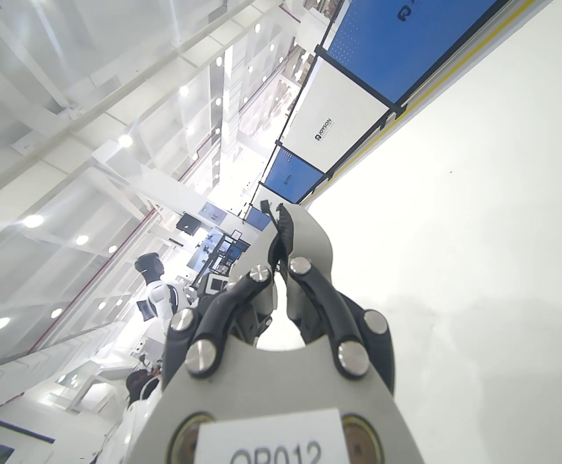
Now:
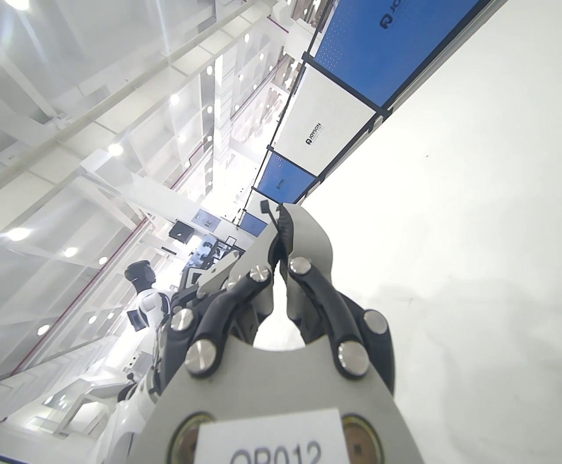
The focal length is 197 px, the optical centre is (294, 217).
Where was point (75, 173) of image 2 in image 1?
[87, 164]
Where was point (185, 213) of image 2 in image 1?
[192, 205]
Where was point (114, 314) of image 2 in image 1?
[123, 301]
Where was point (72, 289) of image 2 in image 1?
[83, 276]
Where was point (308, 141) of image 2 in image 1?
[317, 137]
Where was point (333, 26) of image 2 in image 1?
[348, 18]
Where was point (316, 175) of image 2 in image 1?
[324, 171]
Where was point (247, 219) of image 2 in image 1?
[253, 213]
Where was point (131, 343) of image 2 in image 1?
[139, 329]
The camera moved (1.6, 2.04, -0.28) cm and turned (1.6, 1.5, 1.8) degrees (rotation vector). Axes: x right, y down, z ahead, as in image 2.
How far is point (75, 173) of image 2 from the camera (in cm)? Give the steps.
Match in image 1: (87, 164)
Lens distortion: small
With the camera's turn undone = (87, 164) rotated by (-1.6, -1.5, -1.8) degrees = (76, 175)
Parallax in y = 175 − 173 = 2 px, too small to triangulate
Depth ≈ 265.4 cm
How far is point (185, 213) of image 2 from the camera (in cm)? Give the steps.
Match in image 1: (192, 205)
Lens distortion: small
With the camera's turn undone = (192, 205) rotated by (-1.6, -1.5, -1.8) degrees = (185, 214)
Parallax in y = 214 − 213 = 1 px, too small to triangulate
Depth ≈ 366.4 cm
